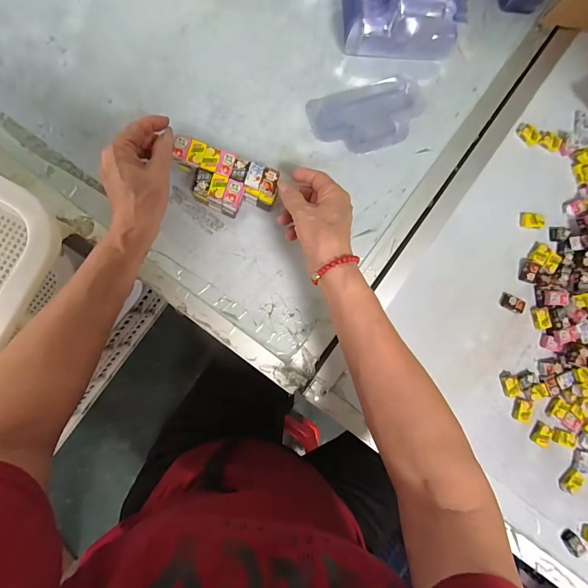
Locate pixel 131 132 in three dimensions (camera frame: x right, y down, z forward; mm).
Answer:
(-158, -157, 317)

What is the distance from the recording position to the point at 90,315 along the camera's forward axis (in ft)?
0.930

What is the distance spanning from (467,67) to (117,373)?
3.582ft

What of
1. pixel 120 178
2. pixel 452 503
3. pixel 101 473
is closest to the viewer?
pixel 452 503

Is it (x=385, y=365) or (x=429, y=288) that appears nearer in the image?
(x=385, y=365)

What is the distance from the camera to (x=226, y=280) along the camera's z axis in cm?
38.8

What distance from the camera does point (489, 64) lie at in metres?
0.461

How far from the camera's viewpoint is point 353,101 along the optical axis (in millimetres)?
419

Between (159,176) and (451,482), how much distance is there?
36.1 centimetres

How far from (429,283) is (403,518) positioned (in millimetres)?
264

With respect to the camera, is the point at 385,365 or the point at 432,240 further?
the point at 432,240

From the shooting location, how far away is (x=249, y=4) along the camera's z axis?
1.420 feet

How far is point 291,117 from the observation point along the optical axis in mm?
412

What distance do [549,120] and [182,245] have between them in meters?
0.515

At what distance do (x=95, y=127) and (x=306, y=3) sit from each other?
12.16 inches

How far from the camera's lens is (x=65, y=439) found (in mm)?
934

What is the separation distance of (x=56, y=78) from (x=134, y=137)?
0.171m

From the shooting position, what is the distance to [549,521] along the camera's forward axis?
1.389 feet

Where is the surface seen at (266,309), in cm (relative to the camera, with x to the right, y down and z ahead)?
(-3.3, 1.9, 38.8)

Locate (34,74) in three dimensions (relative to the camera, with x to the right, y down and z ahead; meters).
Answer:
(-0.303, -0.255, 0.378)

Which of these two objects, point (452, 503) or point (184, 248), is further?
point (184, 248)

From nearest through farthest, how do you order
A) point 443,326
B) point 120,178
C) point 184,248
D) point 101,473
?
point 120,178
point 184,248
point 443,326
point 101,473

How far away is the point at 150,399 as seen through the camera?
3.517 ft
